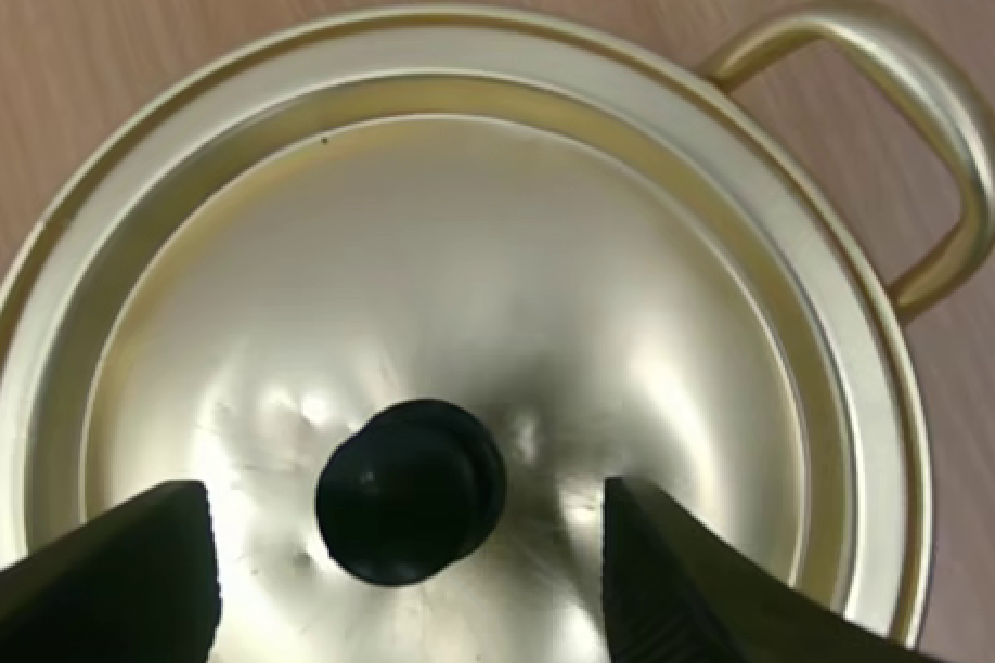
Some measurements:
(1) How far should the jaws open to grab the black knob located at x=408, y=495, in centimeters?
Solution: 3.0cm
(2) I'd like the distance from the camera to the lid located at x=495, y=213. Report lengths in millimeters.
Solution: 154mm
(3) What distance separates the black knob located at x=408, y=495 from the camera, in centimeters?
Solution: 12.0cm
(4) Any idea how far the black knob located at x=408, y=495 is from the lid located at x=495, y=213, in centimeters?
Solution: 5.6cm
